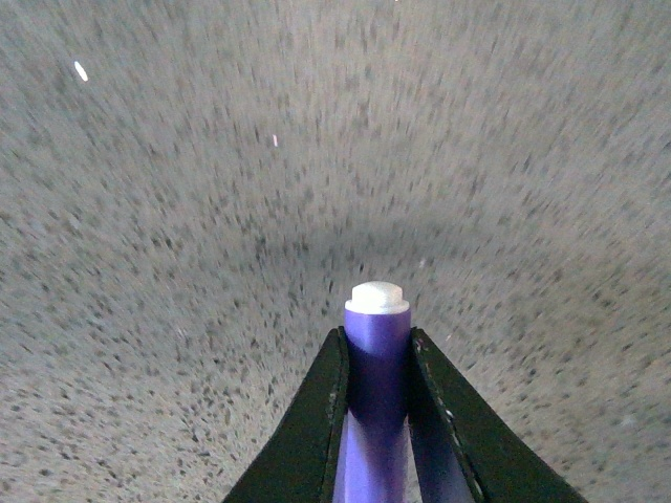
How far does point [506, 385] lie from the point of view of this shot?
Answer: 13.0 centimeters.
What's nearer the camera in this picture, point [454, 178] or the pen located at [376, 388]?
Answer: The pen located at [376, 388].
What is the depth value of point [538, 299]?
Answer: 13.1 centimeters.
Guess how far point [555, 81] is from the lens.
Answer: 13.5 centimeters.
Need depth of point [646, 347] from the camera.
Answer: 13.1 centimeters.
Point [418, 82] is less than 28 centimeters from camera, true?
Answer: Yes.
